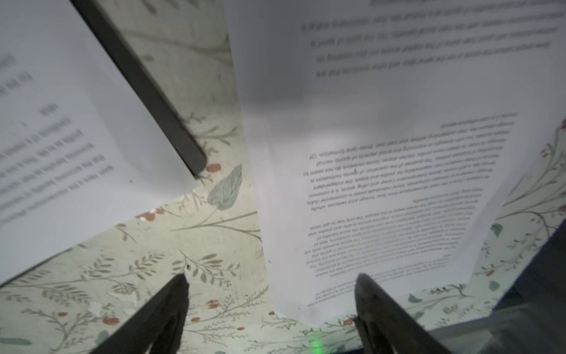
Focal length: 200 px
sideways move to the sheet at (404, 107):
right by 78 millimetres
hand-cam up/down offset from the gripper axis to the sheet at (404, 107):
up by 67 millimetres
